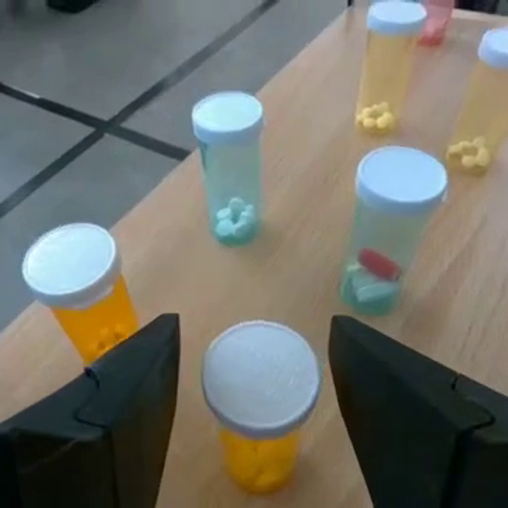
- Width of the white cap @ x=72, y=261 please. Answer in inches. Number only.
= 1.0
